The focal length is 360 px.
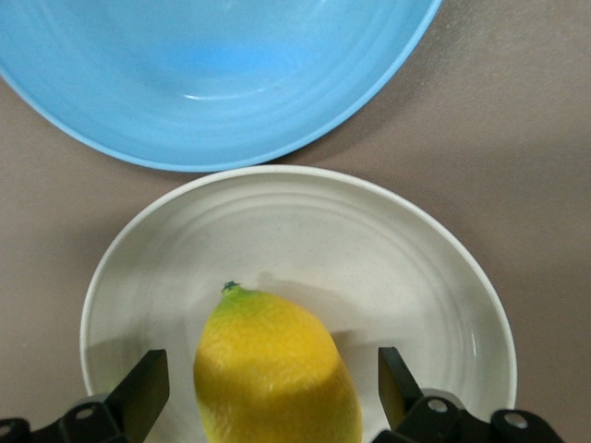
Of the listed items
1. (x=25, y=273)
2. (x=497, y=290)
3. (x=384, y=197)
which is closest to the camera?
(x=384, y=197)

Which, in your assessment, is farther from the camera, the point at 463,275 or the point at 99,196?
the point at 99,196

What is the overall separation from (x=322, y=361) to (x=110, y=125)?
0.408ft

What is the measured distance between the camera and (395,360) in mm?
134

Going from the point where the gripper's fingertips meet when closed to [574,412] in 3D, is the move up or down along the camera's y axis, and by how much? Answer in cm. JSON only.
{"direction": "down", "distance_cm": 2.9}

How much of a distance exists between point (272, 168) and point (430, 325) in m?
0.095

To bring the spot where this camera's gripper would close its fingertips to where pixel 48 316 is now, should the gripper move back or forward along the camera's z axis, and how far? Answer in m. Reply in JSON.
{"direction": "forward", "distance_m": 0.030}

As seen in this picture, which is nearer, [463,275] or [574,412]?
[463,275]

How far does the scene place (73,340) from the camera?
19.6 centimetres

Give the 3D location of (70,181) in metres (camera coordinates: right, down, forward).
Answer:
(-0.110, -0.020, 0.172)

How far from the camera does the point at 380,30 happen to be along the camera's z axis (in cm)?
12.9

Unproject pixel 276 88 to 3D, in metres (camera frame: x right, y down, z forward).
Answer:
(-0.008, -0.053, 0.141)

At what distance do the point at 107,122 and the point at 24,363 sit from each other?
0.160m

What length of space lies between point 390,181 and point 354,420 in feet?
0.321

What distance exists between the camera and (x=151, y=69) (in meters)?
0.146

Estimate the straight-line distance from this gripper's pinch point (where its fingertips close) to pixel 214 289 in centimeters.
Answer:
4.0

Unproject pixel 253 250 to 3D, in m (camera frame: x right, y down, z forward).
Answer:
(-0.020, 0.012, 0.158)

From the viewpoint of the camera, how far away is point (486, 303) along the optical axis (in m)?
0.138

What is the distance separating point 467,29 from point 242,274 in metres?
0.137

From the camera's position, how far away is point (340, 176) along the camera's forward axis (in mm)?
135

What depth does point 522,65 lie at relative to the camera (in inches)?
5.57

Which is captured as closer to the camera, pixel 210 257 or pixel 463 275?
pixel 463 275

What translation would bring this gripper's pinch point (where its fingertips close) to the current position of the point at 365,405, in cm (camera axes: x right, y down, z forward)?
(4.3, 2.7, 0.5)

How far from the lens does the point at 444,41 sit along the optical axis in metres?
0.140

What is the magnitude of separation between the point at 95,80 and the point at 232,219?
0.079m

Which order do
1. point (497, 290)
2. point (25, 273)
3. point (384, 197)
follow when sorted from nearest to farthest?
point (384, 197)
point (497, 290)
point (25, 273)

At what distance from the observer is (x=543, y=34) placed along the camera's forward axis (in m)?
0.138
